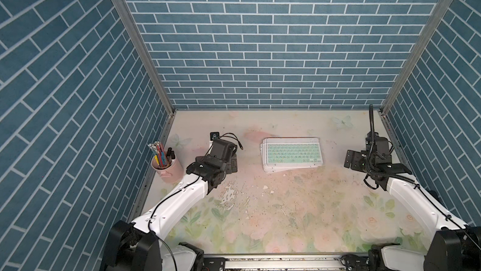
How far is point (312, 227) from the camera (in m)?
0.85
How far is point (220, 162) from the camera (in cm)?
64.4
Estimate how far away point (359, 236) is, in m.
0.83
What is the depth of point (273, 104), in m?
1.26
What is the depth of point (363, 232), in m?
0.84
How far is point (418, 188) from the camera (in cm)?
53.7
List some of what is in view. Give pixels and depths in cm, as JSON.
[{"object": "white key keyboard", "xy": [267, 169], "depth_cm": 98.6}, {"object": "green key keyboard", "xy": [280, 152], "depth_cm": 102.3}]
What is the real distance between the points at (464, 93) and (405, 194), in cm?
49.6
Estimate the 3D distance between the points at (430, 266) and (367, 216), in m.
0.44
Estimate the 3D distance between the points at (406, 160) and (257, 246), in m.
0.81
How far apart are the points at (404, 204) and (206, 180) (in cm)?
49.5
